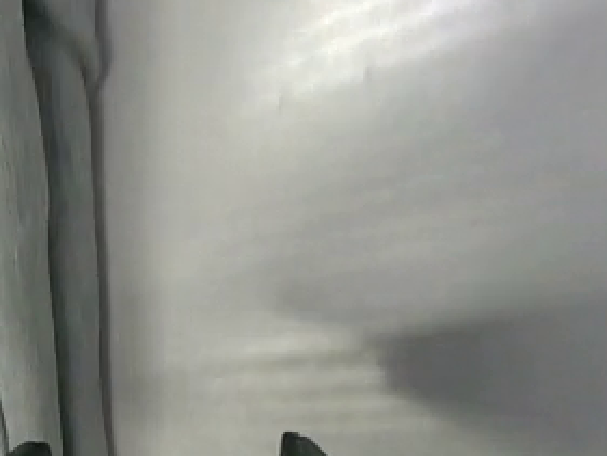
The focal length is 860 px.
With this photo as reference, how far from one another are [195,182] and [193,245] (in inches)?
0.50

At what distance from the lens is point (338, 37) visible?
0.152 meters

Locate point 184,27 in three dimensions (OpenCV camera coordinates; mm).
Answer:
(-22, -37, 163)

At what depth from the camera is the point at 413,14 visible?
0.480 feet

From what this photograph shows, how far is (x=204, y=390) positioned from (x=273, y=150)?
5.4 cm

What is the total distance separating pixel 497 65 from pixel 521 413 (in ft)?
0.194

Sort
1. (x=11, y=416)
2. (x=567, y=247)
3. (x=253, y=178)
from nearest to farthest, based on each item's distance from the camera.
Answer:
1. (x=567, y=247)
2. (x=253, y=178)
3. (x=11, y=416)

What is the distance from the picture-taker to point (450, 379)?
0.157m

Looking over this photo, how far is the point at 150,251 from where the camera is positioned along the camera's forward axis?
17.8 centimetres

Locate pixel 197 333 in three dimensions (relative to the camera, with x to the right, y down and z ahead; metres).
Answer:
(-0.022, 0.022, 0.177)

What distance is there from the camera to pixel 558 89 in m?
0.140

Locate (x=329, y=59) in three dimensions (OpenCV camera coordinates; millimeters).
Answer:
(4, -28, 154)

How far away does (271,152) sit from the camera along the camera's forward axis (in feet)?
0.530

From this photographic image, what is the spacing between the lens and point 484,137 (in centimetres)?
14.6

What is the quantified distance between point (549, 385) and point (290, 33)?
0.075m

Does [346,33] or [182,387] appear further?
[182,387]

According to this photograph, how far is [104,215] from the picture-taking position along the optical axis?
7.11 inches

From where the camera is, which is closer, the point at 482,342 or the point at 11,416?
the point at 482,342

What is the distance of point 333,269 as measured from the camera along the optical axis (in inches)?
6.36

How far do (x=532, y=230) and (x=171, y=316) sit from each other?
0.246ft

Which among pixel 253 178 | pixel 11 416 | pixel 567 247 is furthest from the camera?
pixel 11 416

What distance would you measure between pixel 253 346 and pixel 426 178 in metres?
0.049
